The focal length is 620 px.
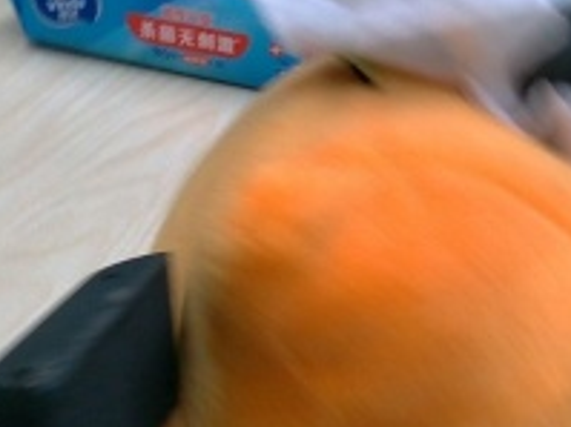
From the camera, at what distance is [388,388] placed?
0.07 metres

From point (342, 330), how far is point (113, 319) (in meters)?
0.03

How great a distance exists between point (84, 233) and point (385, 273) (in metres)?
0.18

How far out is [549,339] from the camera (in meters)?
0.07

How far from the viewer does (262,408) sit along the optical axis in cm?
7.7

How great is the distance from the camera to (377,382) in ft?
0.24

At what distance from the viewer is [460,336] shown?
0.07 m

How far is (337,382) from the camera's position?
0.07 metres

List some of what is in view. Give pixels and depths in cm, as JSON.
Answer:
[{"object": "toy", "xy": [414, 333], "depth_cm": 7.1}]

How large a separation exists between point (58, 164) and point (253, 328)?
21.3 centimetres

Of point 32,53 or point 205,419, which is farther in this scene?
point 32,53

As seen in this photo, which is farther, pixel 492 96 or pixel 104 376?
pixel 492 96

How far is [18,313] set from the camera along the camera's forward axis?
0.21 metres

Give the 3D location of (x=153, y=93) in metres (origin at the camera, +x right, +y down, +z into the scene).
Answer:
(-0.063, -0.059, 0.317)

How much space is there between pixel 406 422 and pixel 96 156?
0.748 feet

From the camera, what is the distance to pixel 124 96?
31.4 centimetres

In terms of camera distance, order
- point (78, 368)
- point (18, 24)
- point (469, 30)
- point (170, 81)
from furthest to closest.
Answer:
1. point (18, 24)
2. point (170, 81)
3. point (469, 30)
4. point (78, 368)

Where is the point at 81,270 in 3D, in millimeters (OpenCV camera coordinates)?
(-69, 20, 222)
